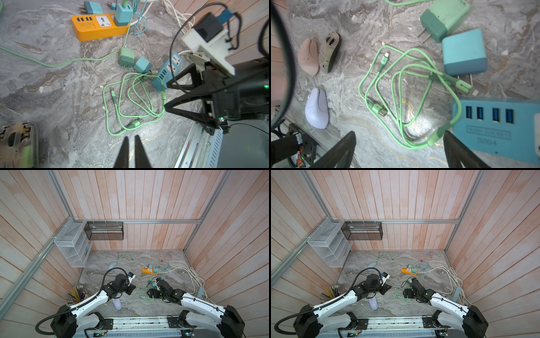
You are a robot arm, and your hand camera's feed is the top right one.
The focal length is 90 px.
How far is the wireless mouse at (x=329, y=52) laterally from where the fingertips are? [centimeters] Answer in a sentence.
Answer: My estimate is 18.6 centimeters left.
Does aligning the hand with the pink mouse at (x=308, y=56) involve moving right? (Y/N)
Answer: N.
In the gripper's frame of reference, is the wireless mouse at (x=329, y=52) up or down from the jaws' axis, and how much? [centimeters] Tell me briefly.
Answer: Roughly 4.5 centimeters up.
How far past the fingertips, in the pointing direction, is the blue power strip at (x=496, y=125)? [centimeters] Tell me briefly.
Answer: Around 0.6 centimeters forward.
